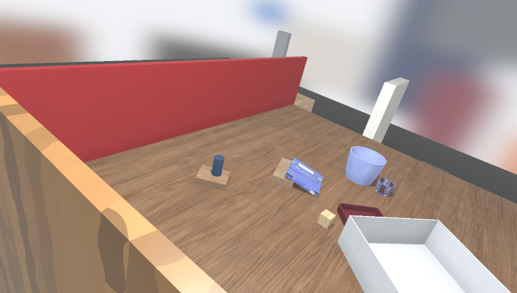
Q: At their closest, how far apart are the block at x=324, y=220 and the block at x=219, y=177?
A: 10.2 inches
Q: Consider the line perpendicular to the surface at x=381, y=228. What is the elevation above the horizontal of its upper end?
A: 0 deg
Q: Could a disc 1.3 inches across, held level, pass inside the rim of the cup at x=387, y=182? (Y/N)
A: Y
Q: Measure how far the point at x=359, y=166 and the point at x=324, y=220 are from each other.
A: 11.4 inches
